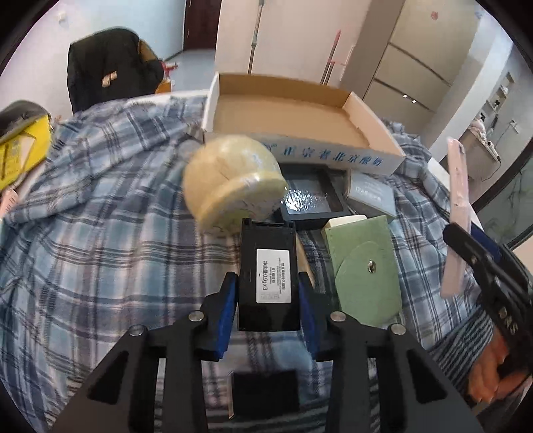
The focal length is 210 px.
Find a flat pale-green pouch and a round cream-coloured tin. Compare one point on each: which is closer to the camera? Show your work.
Flat pale-green pouch: pixel (363, 270), depth ≈ 14.6 cm
Round cream-coloured tin: pixel (233, 180), depth ≈ 11.4 cm
Comparison: 11.4 < 14.6
Closer: round cream-coloured tin
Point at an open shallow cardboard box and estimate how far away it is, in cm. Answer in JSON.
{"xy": [290, 113], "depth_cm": 27.7}
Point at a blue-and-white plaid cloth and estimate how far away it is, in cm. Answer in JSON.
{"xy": [100, 266], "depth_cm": 12.7}
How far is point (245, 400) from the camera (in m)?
0.085
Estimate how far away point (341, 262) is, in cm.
14.4
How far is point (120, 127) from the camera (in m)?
0.200
